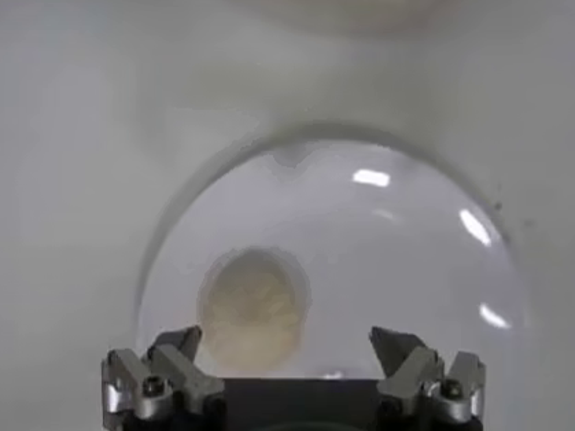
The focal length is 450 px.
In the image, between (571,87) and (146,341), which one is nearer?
(146,341)

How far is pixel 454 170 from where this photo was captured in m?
0.39

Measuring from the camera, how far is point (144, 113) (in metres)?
0.36

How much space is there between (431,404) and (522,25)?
0.38 m

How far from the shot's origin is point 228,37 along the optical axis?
37.7 cm

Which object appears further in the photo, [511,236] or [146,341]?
[511,236]

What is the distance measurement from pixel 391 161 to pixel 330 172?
0.168 ft

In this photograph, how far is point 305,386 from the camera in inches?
6.32

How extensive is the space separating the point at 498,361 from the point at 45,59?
0.45 metres

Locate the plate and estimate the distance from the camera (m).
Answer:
[398,272], 0.371 m

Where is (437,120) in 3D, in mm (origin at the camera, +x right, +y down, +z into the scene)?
(127, -81, 391)

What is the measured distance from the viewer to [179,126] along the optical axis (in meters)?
0.37

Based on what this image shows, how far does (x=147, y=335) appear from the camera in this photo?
0.34m

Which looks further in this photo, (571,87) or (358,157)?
(571,87)

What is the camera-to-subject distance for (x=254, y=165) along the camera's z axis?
1.159ft

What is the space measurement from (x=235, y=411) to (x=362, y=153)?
0.827 feet

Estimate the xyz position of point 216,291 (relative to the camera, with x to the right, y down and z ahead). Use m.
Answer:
(-0.057, 0.060, 0.352)

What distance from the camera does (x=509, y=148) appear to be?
0.40 m
